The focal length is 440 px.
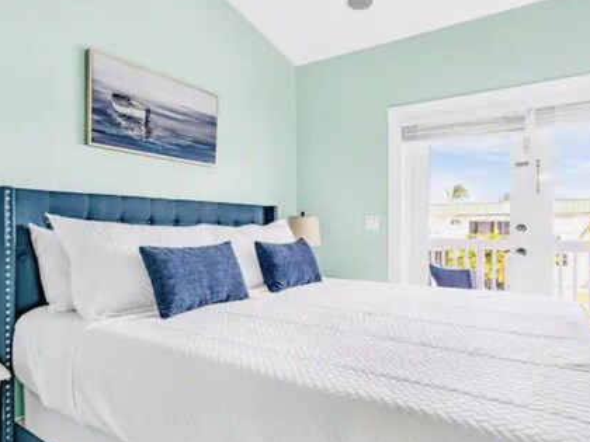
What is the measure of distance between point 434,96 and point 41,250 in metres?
2.88

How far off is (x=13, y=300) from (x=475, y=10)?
11.0 ft

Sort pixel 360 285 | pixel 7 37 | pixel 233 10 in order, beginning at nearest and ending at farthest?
pixel 7 37 < pixel 360 285 < pixel 233 10

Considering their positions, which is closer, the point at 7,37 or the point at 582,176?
the point at 7,37

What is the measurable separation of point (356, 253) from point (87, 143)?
2263 mm

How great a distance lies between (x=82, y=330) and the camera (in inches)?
62.5

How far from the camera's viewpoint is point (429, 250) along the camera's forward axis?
3.67m

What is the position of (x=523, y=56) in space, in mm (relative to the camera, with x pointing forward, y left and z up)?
(3161, -1523, 1097)

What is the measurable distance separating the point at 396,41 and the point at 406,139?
0.76m

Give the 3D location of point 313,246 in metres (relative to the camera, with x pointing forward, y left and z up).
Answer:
(3.71, -0.15, -0.22)

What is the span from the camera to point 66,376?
151 centimetres

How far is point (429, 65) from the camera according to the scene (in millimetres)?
3486

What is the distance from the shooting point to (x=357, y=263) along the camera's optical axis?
148 inches

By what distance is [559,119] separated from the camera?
10.4 ft

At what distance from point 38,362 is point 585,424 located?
175 centimetres

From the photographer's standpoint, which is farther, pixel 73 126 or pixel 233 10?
pixel 233 10

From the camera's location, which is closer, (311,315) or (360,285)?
(311,315)

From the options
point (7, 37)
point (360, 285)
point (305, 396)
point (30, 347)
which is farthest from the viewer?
point (360, 285)

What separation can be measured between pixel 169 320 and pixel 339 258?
91.2 inches

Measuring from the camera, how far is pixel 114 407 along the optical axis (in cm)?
135

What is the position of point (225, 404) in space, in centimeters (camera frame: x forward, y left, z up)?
(110, 18, -47)

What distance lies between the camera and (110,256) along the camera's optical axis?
1.87 meters

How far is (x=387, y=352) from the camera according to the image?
132 cm
